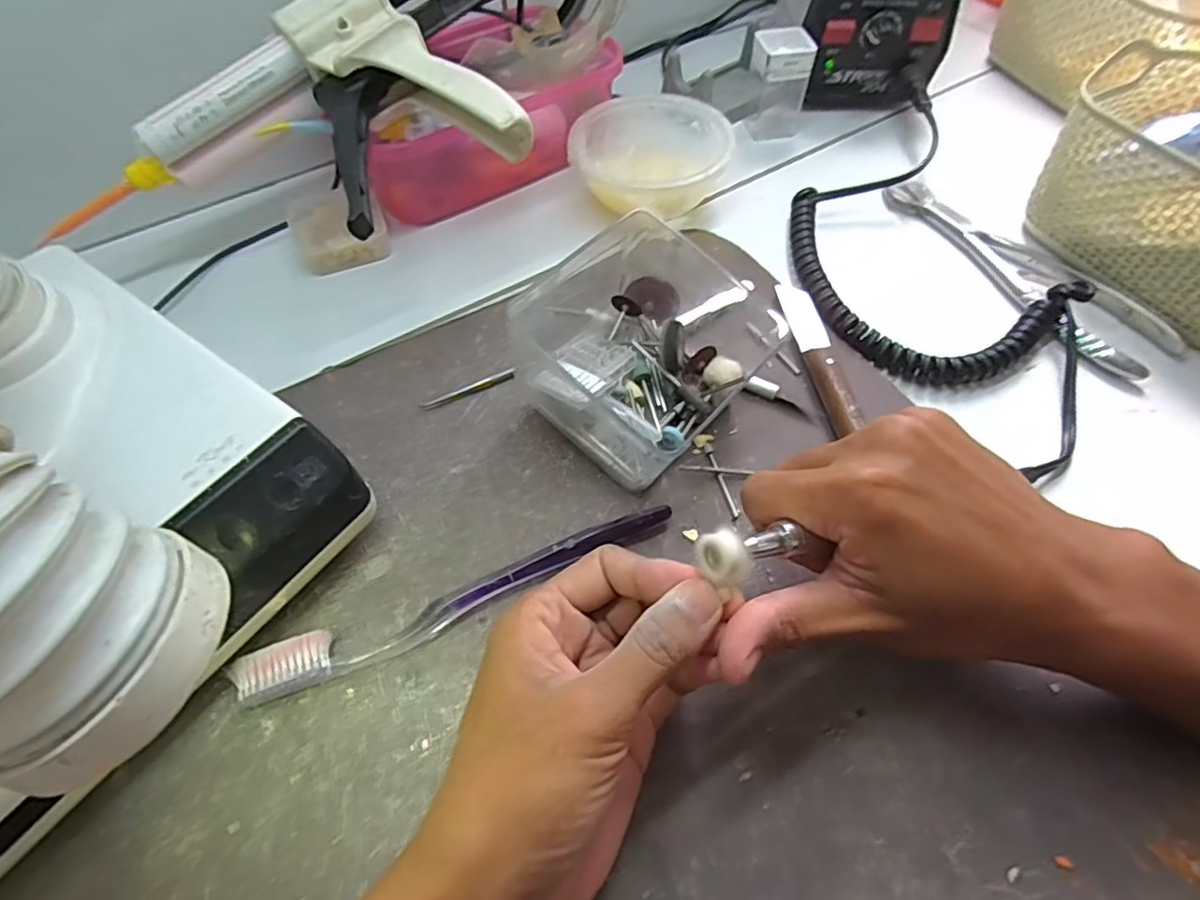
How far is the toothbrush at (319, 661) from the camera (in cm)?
27.2
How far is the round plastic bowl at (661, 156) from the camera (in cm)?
43.1
